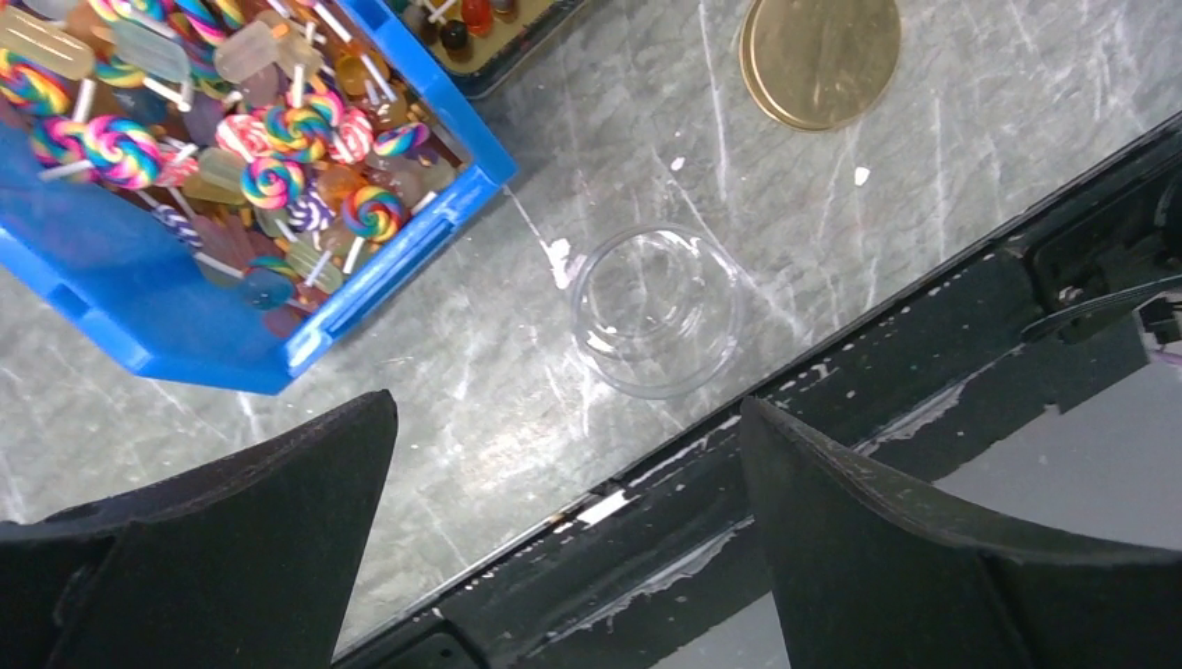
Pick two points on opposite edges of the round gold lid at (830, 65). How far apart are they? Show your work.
True size ≈ 8.2 cm
Opposite edges: (742, 65), (895, 65)
Size in the image = 895 - 742 = 153 px
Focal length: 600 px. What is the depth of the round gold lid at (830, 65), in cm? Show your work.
Distance from the camera = focal length · true size / size in the image = 600 · 8.2 / 153 = 32.2 cm
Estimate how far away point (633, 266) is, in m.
0.334
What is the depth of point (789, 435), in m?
0.115
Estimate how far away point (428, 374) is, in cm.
33.4
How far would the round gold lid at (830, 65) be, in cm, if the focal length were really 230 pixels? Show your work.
Distance from the camera = focal length · true size / size in the image = 230 · 8.2 / 153 = 12.3 cm
